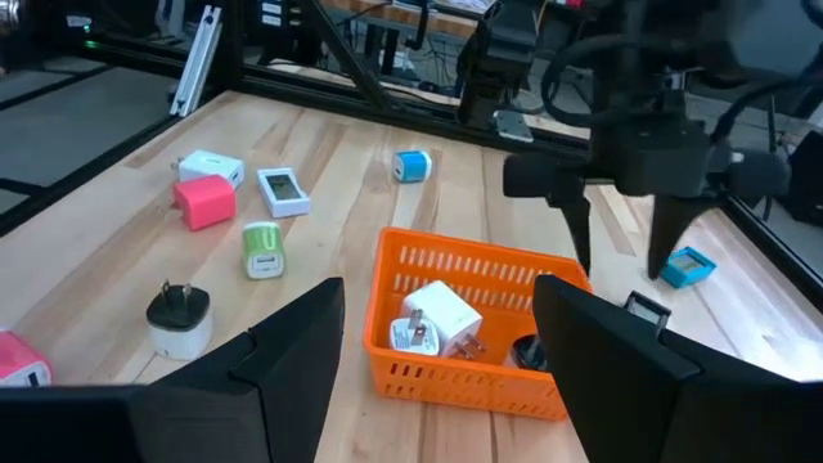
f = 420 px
Would a gripper starting at the left edge of the image have more or less risk of hitting the round black-topped plug than one at the right edge? more
The pink block located at (x=203, y=202) lands on which side, right or left, if the image is flipped side-to-side? right
Moving your eyes upward from the bottom of the picture, which do you hit first: the round black-topped plug or the pink block located at (x=203, y=202)? the round black-topped plug
To stop the round black-topped plug from being pushed sideways into the white blocky plug adapter, which side of the round black-topped plug should a stopper go on, right or left, as the camera sees it? right
If a printer prints this photo starting from its top edge, which of the round black-topped plug or the pink block located at (x=203, y=202) gets printed first? the pink block
